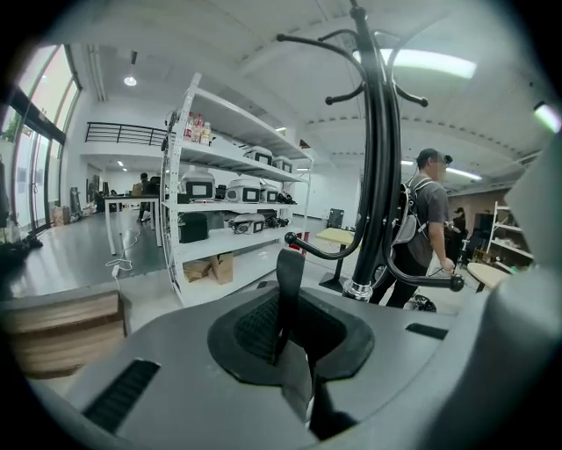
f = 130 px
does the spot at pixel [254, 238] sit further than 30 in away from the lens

yes

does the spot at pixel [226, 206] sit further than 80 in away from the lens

no

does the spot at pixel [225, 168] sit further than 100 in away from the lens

no

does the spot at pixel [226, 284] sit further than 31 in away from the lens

yes

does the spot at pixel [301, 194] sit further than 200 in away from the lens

yes

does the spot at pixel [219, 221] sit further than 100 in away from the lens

yes

